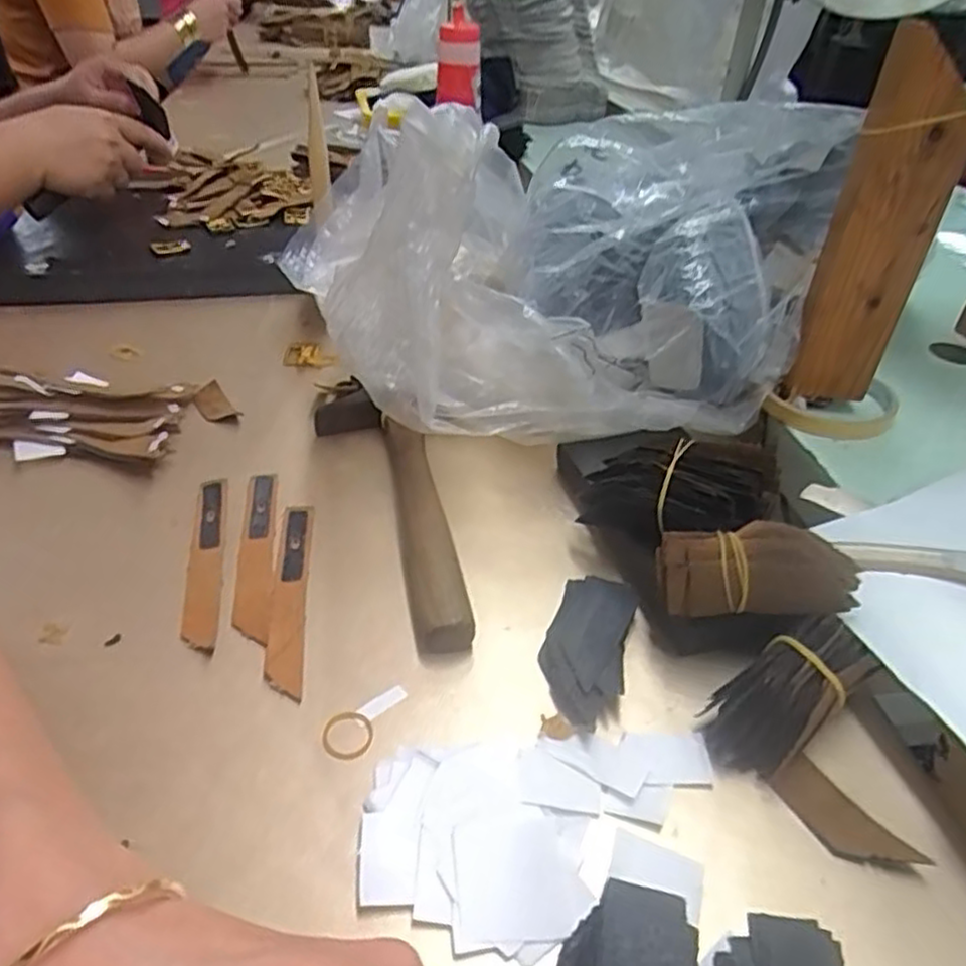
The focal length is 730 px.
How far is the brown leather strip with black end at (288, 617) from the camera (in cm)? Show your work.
Edge pixels: (292, 508), (282, 694)
Actual size: about 9.2 cm
Apparent size = sqrt((292 - 282)^2 + (694 - 508)^2) = 186 px
Distance from the camera = focal length * actual size / apparent size = 730 * 9.2 / 186 = 36.1 cm
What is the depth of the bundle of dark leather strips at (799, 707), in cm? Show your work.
Edge pixels: (713, 762), (853, 633)
Actual size: about 7.7 cm
Apparent size = sqrt((853 - 713)^2 + (762 - 633)^2) = 190 px
Distance from the camera = focal length * actual size / apparent size = 730 * 7.7 / 190 = 29.6 cm
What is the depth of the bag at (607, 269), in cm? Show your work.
Edge pixels: (277, 262), (815, 262)
Actual size: about 33.1 cm
Apparent size = 815 - 277 = 538 px
Distance from the camera = focal length * actual size / apparent size = 730 * 33.1 / 538 = 44.9 cm
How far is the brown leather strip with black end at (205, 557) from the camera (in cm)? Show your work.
Edge pixels: (215, 480), (196, 650)
Actual size: about 8.8 cm
Apparent size = sqrt((215 - 196)^2 + (650 - 480)^2) = 171 px
Distance from the camera = focal length * actual size / apparent size = 730 * 8.8 / 171 = 37.6 cm
